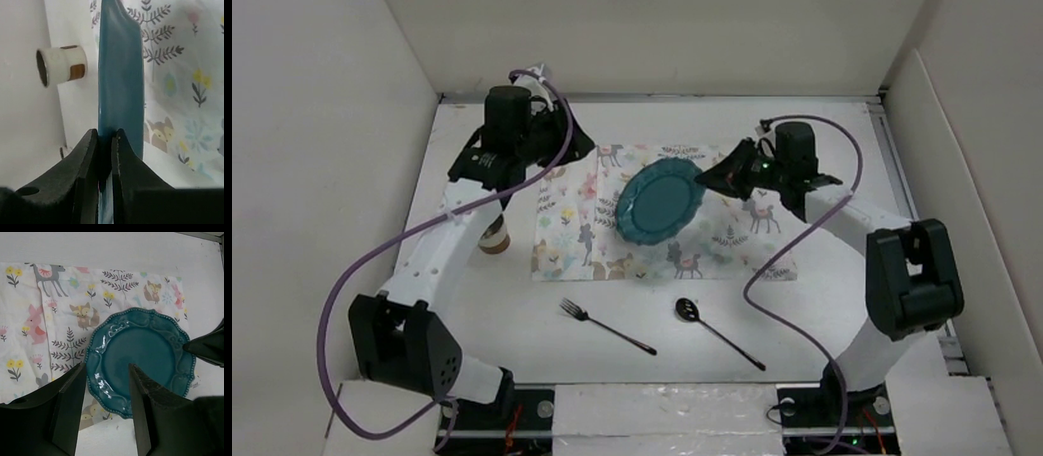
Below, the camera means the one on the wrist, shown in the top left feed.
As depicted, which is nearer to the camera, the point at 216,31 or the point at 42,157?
the point at 216,31

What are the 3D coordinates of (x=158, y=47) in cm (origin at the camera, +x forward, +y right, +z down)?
(34.5, 5.6, -7.8)

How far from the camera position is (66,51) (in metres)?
0.545

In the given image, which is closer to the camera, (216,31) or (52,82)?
(216,31)

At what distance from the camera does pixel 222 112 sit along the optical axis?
0.925 ft

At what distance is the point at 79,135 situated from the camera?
2.412ft

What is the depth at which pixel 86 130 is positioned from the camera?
67.4 cm

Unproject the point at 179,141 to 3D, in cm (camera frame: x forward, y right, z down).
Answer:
(35.8, 8.4, 3.6)

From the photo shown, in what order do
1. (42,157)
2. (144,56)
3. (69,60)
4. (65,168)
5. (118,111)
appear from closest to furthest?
(65,168) → (118,111) → (144,56) → (69,60) → (42,157)

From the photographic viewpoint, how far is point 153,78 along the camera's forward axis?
1.219 feet

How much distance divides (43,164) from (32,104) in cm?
19.7

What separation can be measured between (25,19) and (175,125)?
548mm

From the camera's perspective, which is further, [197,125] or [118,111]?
[197,125]

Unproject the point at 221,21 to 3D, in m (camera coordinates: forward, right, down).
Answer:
(0.252, 0.098, -0.081)

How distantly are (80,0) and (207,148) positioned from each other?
35.6 centimetres

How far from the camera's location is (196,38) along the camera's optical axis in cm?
28.5

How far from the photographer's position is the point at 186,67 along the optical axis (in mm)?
310

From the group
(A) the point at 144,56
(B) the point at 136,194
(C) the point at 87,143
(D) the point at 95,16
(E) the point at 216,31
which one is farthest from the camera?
(D) the point at 95,16

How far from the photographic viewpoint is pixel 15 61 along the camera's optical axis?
0.759m

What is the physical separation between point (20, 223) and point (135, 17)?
0.363 metres

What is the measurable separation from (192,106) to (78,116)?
0.418m

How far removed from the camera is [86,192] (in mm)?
72

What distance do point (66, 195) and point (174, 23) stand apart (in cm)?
28.0
